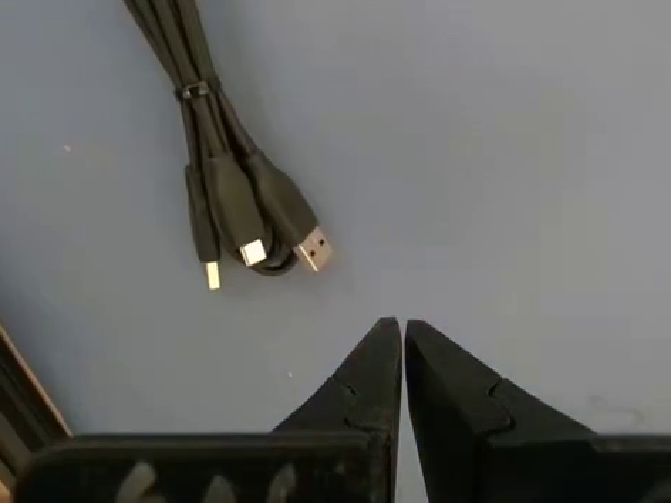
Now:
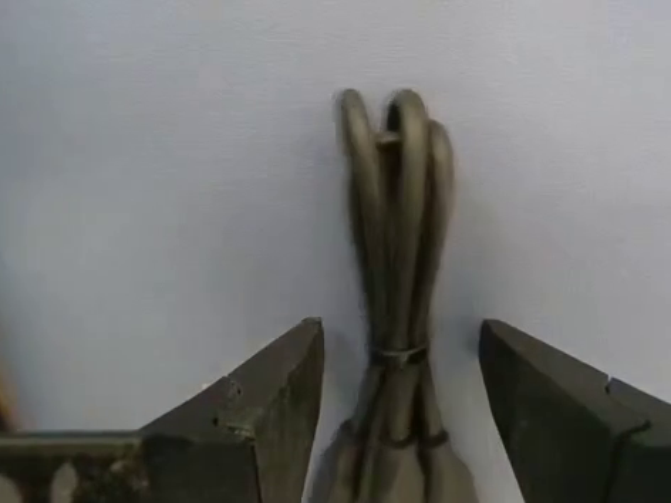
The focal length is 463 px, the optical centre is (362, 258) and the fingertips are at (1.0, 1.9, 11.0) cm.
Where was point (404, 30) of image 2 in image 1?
out of view
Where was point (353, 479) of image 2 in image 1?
[203, 193]
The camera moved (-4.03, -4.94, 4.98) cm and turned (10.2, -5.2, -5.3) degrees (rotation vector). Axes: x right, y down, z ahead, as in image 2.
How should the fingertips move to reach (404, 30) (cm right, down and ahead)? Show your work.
Same point in image 1: out of view, so can't triangulate
Depth ≈ 9.7 cm
Right of the camera = (x - centre x) × depth / focal length = (404 - 362) × 9.7 / 463 = 0.9 cm
Down from the camera = (y - centre y) × depth / focal length = (30 - 258) × 9.7 / 463 = -4.8 cm
From the fingertips = (right, down, depth) - fingertips = (0.9, -4.8, 9.7) - (1.0, 1.9, 11.0) = (-0.1, -6.7, -1.3) cm
If I closed now, would that point be between the fingertips? no
